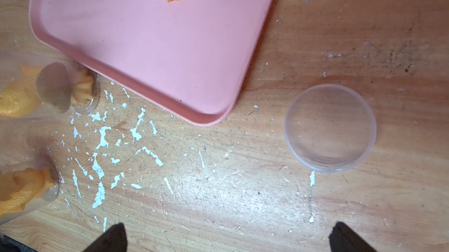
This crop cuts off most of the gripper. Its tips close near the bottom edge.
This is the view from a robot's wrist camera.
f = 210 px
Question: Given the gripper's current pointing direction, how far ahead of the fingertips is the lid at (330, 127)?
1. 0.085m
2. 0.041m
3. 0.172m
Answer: 1

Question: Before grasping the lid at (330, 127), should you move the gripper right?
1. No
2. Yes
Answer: 2

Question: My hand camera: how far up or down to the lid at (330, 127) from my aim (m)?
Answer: 0.004m up

